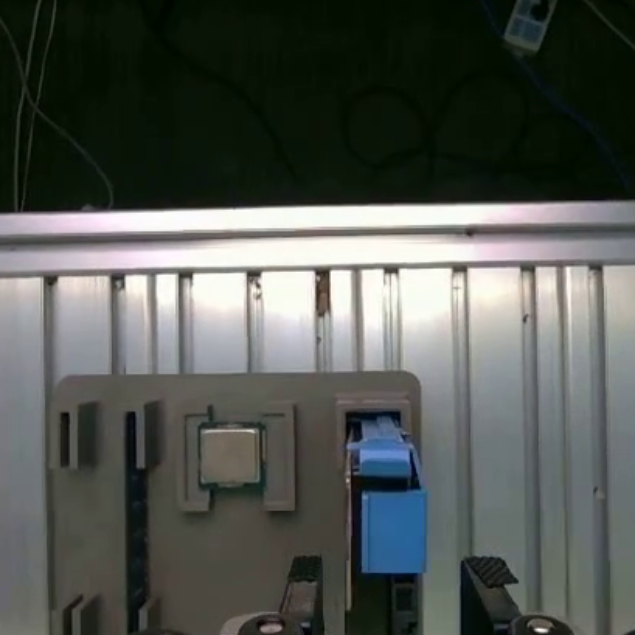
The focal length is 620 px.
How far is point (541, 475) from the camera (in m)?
0.36
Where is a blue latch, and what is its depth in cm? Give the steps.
Pixel: (385, 460)
Edge pixels: (360, 499), (425, 491)
Size in the image = sqrt((425 - 360)^2 + (499 - 491)^2) = 65 px
Real size: about 2.1 cm
Depth = focal length * real size / size in the image = 620 * 2.1 / 65 = 20.0 cm
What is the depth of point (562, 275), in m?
0.36
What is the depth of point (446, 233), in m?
0.36
